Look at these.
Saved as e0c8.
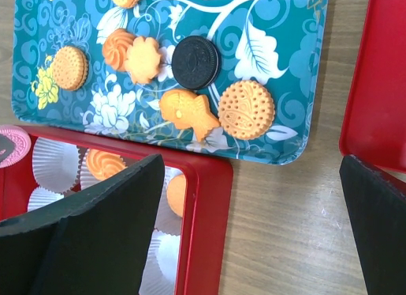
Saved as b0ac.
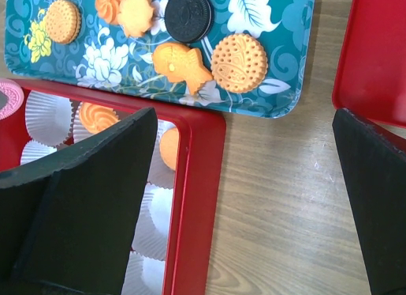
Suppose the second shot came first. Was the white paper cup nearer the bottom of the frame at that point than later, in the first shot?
no
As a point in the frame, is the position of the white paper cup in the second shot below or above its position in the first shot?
above
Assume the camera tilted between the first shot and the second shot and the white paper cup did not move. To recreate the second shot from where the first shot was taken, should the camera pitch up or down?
down
